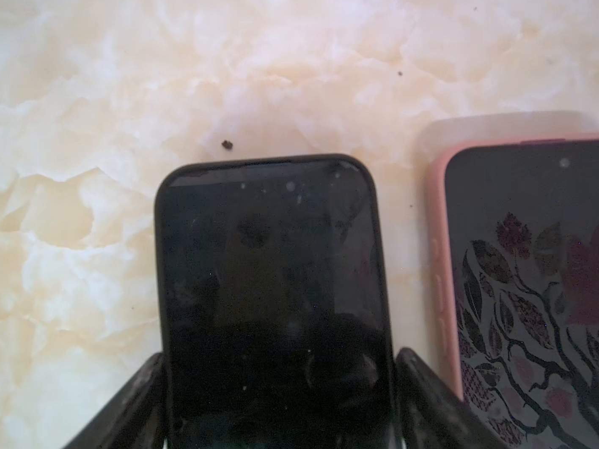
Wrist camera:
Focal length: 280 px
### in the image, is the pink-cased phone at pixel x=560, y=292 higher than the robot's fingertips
yes

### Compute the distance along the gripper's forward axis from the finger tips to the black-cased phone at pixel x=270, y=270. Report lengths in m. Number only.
0.014

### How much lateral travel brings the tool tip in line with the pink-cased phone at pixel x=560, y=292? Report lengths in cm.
right: 9.5

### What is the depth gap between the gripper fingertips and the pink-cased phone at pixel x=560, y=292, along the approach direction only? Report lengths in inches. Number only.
0.4

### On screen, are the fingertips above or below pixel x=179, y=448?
above

